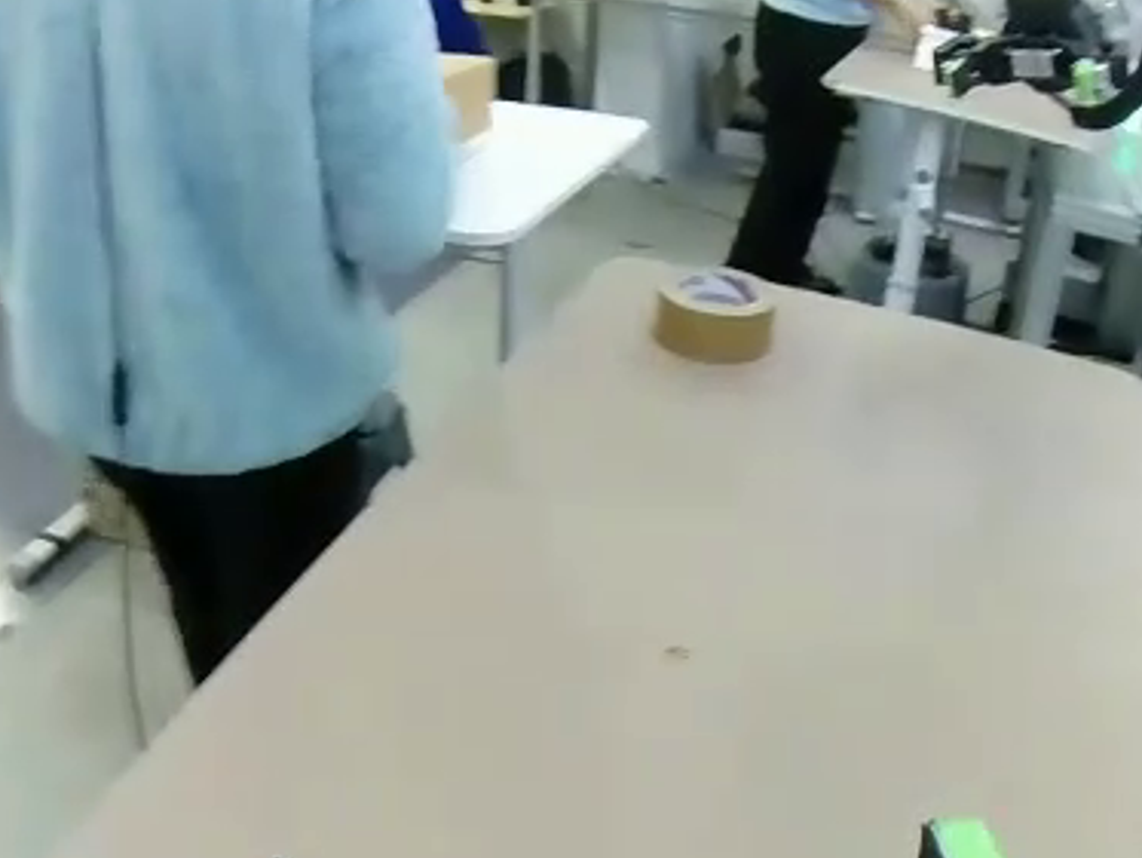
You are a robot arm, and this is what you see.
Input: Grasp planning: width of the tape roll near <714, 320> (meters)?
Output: The tape roll near <714, 320>: about 0.106 meters.
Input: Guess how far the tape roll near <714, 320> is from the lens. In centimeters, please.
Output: I'd estimate 94.1 centimeters.
